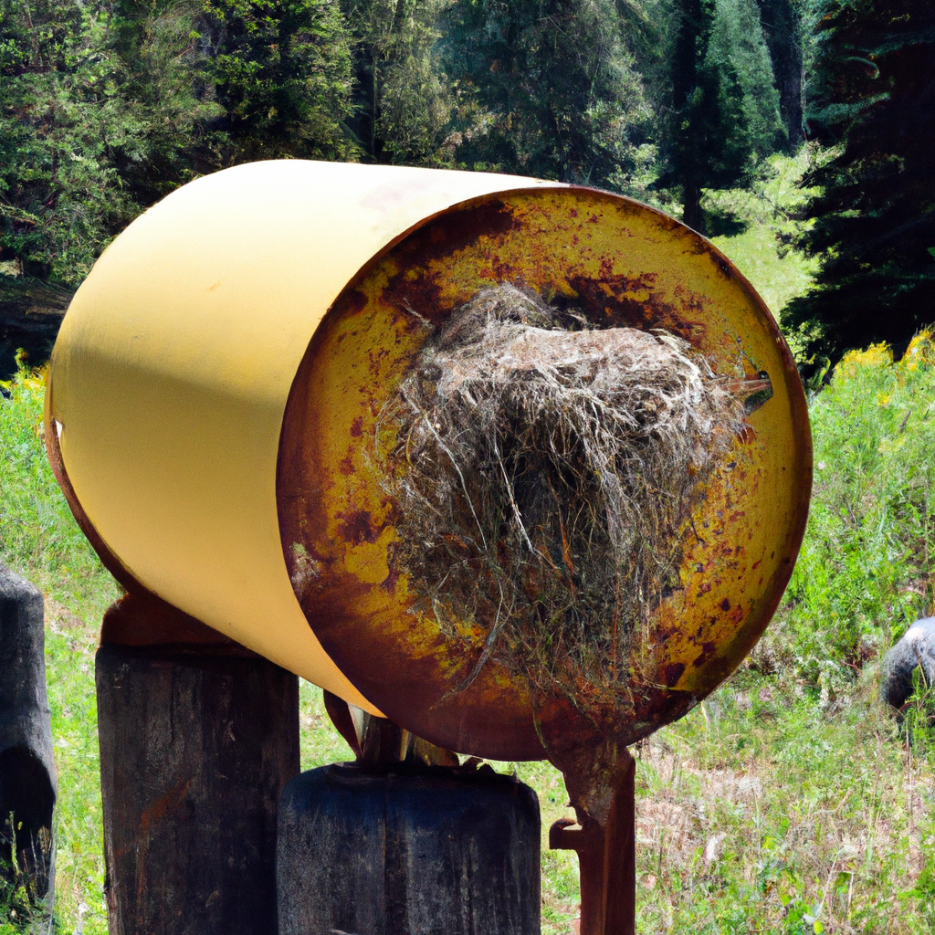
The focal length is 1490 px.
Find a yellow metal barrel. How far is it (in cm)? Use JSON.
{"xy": [305, 386], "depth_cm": 146.1}
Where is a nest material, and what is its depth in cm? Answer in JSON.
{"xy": [549, 486], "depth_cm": 142.3}
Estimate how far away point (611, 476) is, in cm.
141.0
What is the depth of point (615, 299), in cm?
160.0
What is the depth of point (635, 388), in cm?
142.8
